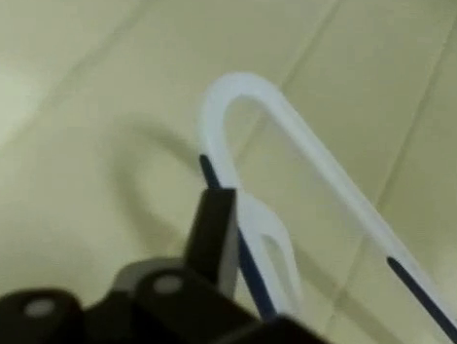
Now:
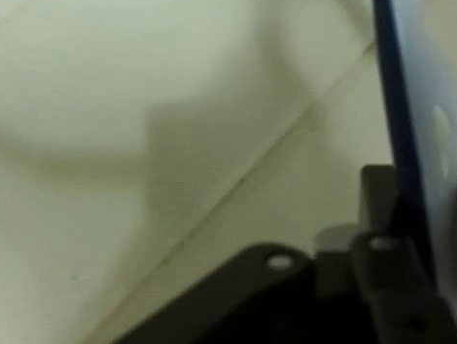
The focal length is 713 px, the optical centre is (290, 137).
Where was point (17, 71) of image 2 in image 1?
out of view
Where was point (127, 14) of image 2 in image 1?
out of view
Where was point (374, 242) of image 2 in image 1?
on the gripper
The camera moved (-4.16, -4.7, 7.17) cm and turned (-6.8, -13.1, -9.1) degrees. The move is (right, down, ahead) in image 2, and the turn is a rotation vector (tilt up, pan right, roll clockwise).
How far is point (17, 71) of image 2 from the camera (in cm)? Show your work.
Match in image 1: out of view, so can't triangulate
Estimated depth ≈ 20.4 cm
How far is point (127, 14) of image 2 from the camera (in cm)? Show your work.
Match in image 1: out of view, so can't triangulate
Estimated depth ≈ 22.4 cm
